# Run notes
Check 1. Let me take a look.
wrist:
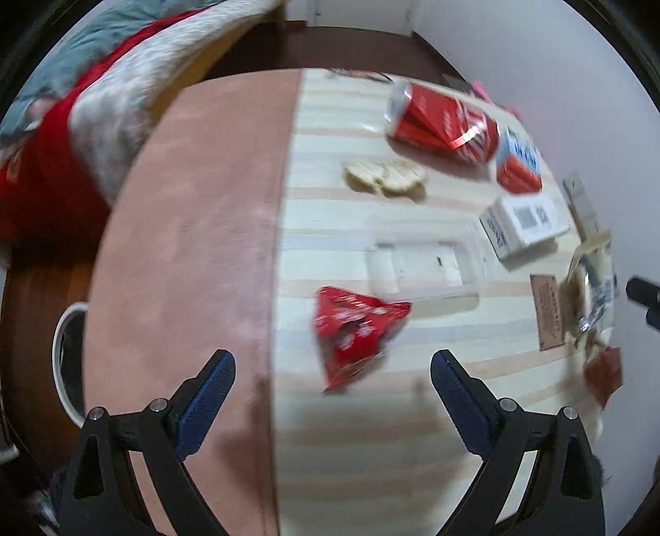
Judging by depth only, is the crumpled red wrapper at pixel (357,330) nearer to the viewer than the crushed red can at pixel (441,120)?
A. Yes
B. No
A
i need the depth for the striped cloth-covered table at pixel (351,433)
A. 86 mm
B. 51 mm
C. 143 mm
C
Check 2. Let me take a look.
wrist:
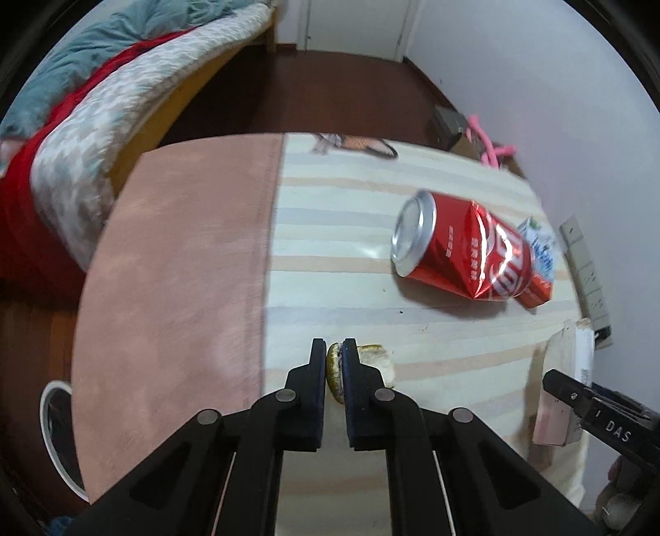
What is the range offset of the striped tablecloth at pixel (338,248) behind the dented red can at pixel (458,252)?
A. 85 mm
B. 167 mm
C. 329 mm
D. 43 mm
D
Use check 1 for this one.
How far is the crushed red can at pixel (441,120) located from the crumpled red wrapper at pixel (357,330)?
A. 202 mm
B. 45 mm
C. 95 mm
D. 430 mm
A
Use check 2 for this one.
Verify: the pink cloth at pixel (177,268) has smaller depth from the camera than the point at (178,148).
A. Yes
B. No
A
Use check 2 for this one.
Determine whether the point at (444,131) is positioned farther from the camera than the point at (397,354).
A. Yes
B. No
A
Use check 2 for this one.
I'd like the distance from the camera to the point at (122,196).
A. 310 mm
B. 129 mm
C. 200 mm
C
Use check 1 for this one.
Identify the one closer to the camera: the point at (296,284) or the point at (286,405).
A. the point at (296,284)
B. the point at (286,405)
B
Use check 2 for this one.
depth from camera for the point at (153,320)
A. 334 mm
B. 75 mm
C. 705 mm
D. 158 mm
D
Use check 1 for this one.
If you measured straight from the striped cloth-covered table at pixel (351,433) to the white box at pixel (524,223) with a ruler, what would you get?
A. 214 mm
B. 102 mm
A
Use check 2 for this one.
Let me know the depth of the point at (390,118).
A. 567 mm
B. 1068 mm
B
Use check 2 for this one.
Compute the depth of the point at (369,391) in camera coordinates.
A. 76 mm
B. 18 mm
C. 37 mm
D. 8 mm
A
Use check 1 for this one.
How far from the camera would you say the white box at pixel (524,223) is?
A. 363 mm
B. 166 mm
B
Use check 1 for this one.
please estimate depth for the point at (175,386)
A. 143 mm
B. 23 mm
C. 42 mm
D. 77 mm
A
